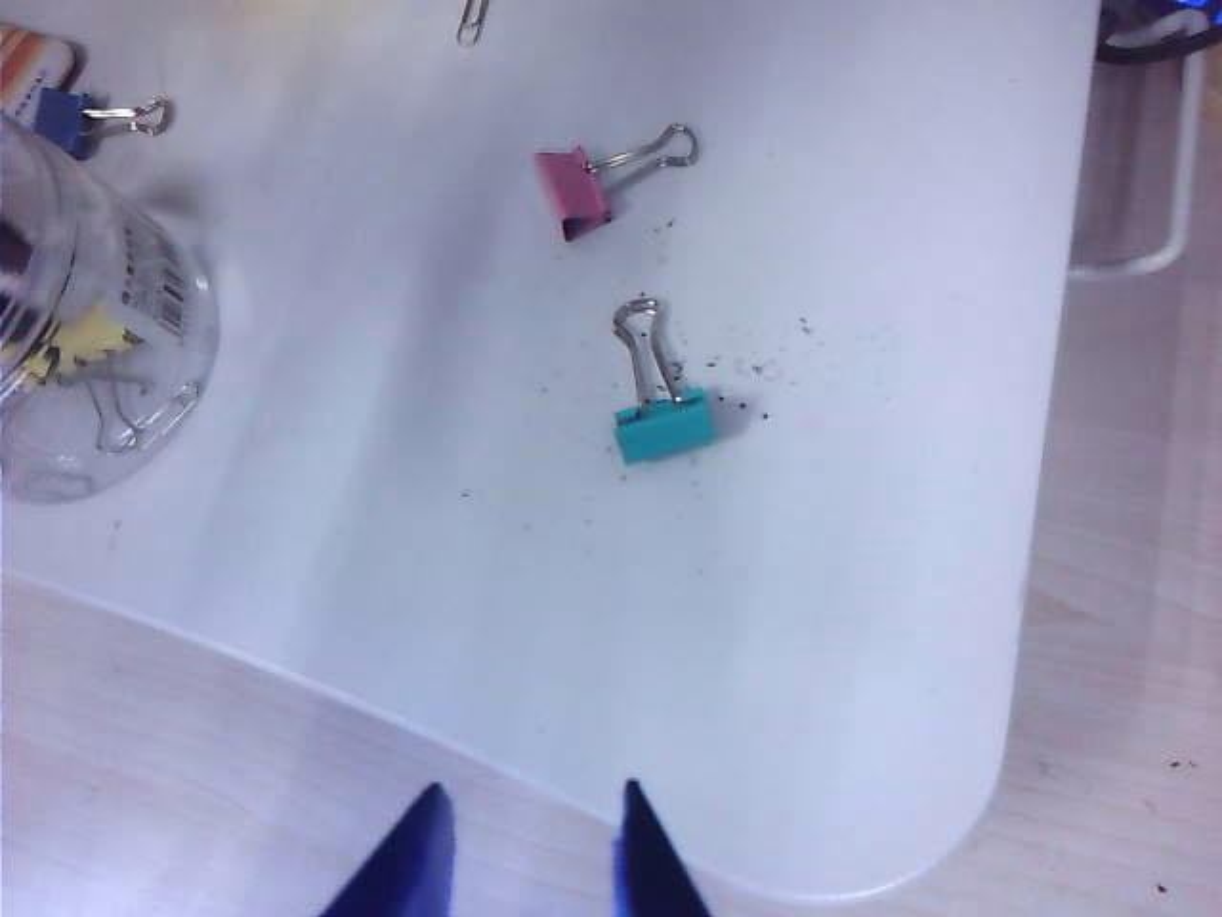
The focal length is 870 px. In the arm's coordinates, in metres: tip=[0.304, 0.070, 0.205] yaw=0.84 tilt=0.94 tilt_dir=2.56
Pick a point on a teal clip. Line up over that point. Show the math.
Teal clip: at (659, 428)
Where the gripper would land: (689, 797)
Offset right in the picture ≈ -0.005 m
Offset up in the picture ≈ 0.090 m
Picture right, in the arm's axes = (cos(yaw), sin(yaw)) = (cos(0.84), sin(0.84)) = (0.667, 0.745)
Picture up, in the arm's axes = (-sin(yaw), cos(yaw)) = (-0.745, 0.667)
Move = offset right × picture right + offset up × picture up = -0.005 × (0.667, 0.745) + 0.090 × (-0.745, 0.667) = (-0.070, 0.056) m
New position = tip + move = (0.304, 0.070) + (-0.070, 0.056) = (0.234, 0.126) m
Length of the move = √((-0.070)² + 0.056²) = 0.090 m
Lined up before moving (within 0.02 m)? 0.090 ≥ 0.02, so no
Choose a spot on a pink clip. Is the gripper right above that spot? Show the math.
Pink clip: at (569, 176)
Where the gripper would land: (689, 797)
Offset right in the picture ≈ -0.032 m
Offset up in the picture ≈ 0.172 m
Picture right, in the arm's axes = (cos(yaw), sin(yaw)) = (cos(0.84), sin(0.84)) = (0.667, 0.745)
Picture up, in the arm's axes = (-sin(yaw), cos(yaw)) = (-0.745, 0.667)
Move = offset right × picture right + offset up × picture up = -0.032 × (0.667, 0.745) + 0.172 × (-0.745, 0.667) = (-0.149, 0.091) m
New position = tip + move = (0.304, 0.070) + (-0.149, 0.091) = (0.155, 0.161) m
Length of the move = √((-0.149)² + 0.091²) = 0.175 m
Lined up (within 0.02 m)? 0.175 ≥ 0.02, so no
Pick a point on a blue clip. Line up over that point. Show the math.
Blue clip: at (69, 115)
Where the gripper would land: (689, 797)
Offset right in the picture ≈ -0.218 m
Offset up in the picture ≈ 0.221 m
Picture right, in the arm's axes = (cos(yaw), sin(yaw)) = (cos(0.84), sin(0.84)) = (0.667, 0.745)
Picture up, in the arm's axes = (-sin(yaw), cos(yaw)) = (-0.745, 0.667)
Move = offset right × picture right + offset up × picture up = -0.218 × (0.667, 0.745) + 0.221 × (-0.745, 0.667) = (-0.310, -0.015) m
New position = tip + move = (0.304, 0.070) + (-0.310, -0.015) = (-0.006, 0.055) m
Length of the move = √((-0.310)² + (-0.015)²) = 0.310 m
Lined up before moving (within 0.02 m)? 0.310 ≥ 0.02, so no
